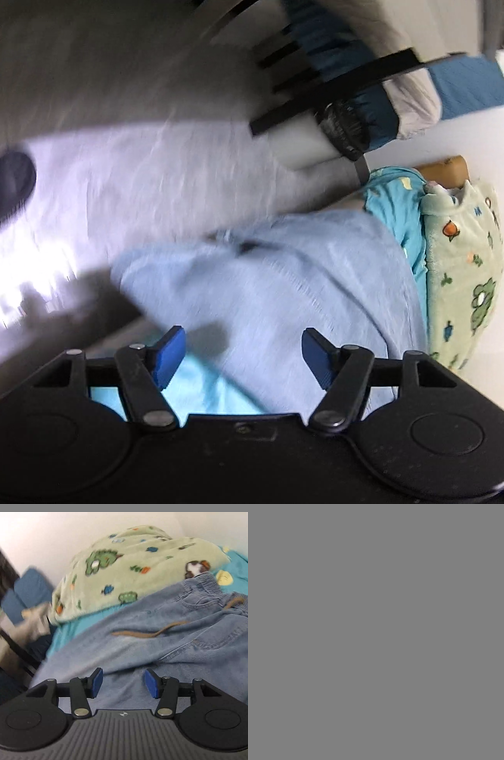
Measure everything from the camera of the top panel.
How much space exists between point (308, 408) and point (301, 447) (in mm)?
235

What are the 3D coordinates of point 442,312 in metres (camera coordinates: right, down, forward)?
(0.529, 0.162, 0.659)

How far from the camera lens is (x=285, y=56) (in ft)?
2.852

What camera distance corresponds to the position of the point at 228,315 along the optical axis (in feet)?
0.822

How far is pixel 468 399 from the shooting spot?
0.054 meters

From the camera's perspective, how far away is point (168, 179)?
0.635 m

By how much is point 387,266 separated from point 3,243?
67.2cm

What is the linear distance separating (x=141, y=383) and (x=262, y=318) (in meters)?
0.198

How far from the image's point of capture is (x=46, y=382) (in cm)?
6.8

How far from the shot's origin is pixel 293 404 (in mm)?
242

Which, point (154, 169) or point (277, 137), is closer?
point (154, 169)

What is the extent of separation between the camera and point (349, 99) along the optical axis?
79.8cm

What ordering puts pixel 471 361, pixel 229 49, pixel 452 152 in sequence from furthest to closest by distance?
pixel 471 361
pixel 452 152
pixel 229 49

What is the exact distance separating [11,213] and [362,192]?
0.716 meters

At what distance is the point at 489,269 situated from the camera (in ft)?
2.232

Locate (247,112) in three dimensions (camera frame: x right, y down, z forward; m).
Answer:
(-0.013, -0.448, 0.846)

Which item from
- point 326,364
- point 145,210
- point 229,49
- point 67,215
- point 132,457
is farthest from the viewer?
point 229,49

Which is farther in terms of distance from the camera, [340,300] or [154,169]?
[154,169]

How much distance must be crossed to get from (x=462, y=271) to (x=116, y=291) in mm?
873

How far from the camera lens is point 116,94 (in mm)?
555

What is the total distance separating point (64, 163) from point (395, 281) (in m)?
0.662

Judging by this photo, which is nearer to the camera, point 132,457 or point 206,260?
point 132,457

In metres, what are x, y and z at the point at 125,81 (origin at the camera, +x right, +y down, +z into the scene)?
(-0.307, -0.427, 0.572)
